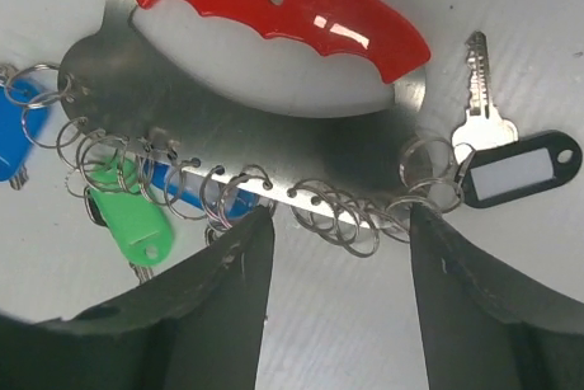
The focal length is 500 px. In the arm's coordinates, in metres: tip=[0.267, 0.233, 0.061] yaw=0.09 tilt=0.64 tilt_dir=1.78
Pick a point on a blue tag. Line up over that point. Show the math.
Blue tag: pixel (0, 140)
Going straight down, the gripper lands at: (353, 174)
Offset right in the picture ≈ -0.143 m
Offset up in the picture ≈ 0.013 m
Picture right, in the arm's axes = (cos(yaw), sin(yaw)) = (cos(0.09), sin(0.09)) = (0.996, 0.090)
Picture up, in the arm's axes = (-sin(yaw), cos(yaw)) = (-0.090, 0.996)
Move = offset right × picture right + offset up × picture up = -0.143 × (0.996, 0.090) + 0.013 × (-0.090, 0.996) = (-0.144, 0.000) m
Goal = tip + move = (0.267, 0.233) + (-0.144, 0.000) = (0.123, 0.233) m
Distance to move = √((-0.144)² + 0.000²) = 0.144 m
Lined up before the move (within 0.02 m)? 0.144 ≥ 0.02, so no
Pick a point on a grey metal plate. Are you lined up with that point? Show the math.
Grey metal plate: pixel (320, 146)
Going straight down, the gripper lands at: (353, 174)
Offset right in the picture ≈ -0.013 m
Offset up in the picture ≈ 0.011 m
Picture right, in the arm's axes = (cos(yaw), sin(yaw)) = (cos(0.09), sin(0.09)) = (0.996, 0.090)
Picture up, in the arm's axes = (-sin(yaw), cos(yaw)) = (-0.090, 0.996)
Move = offset right × picture right + offset up × picture up = -0.013 × (0.996, 0.090) + 0.011 × (-0.090, 0.996) = (-0.014, 0.010) m
Goal = tip + move = (0.267, 0.233) + (-0.014, 0.010) = (0.253, 0.243) m
Distance to move = √((-0.014)² + 0.010²) = 0.017 m
Lined up (within 0.02 m)? 0.017 < 0.02, so yes
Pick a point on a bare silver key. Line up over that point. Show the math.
Bare silver key: pixel (484, 102)
Going straight down, the gripper lands at: (353, 174)
Offset right in the picture ≈ 0.049 m
Offset up in the picture ≈ 0.030 m
Picture right, in the arm's axes = (cos(yaw), sin(yaw)) = (cos(0.09), sin(0.09)) = (0.996, 0.090)
Picture up, in the arm's axes = (-sin(yaw), cos(yaw)) = (-0.090, 0.996)
Move = offset right × picture right + offset up × picture up = 0.049 × (0.996, 0.090) + 0.030 × (-0.090, 0.996) = (0.046, 0.034) m
Goal = tip + move = (0.267, 0.233) + (0.046, 0.034) = (0.313, 0.267) m
Distance to move = √(0.046² + 0.034²) = 0.057 m
Lined up before the move (within 0.02 m)? 0.057 ≥ 0.02, so no
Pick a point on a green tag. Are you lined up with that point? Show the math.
Green tag: pixel (139, 221)
Going straight down, the gripper lands at: (353, 174)
Offset right in the picture ≈ -0.089 m
Offset up in the picture ≈ -0.021 m
Picture right, in the arm's axes = (cos(yaw), sin(yaw)) = (cos(0.09), sin(0.09)) = (0.996, 0.090)
Picture up, in the arm's axes = (-sin(yaw), cos(yaw)) = (-0.090, 0.996)
Move = offset right × picture right + offset up × picture up = -0.089 × (0.996, 0.090) + (-0.021) × (-0.090, 0.996) = (-0.087, -0.029) m
Goal = tip + move = (0.267, 0.233) + (-0.087, -0.029) = (0.180, 0.204) m
Distance to move = √((-0.087)² + (-0.029)²) = 0.092 m
Lined up (within 0.02 m)? 0.092 ≥ 0.02, so no
